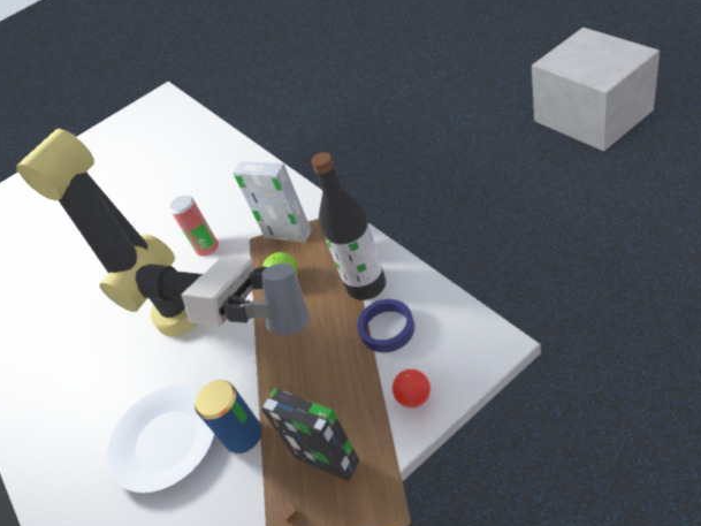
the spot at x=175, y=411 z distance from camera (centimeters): 112.1
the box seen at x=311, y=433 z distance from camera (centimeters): 87.0
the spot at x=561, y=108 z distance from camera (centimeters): 233.0
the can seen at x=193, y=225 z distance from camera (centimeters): 130.2
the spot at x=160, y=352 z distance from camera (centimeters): 122.3
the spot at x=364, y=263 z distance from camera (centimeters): 111.6
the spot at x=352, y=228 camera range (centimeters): 105.6
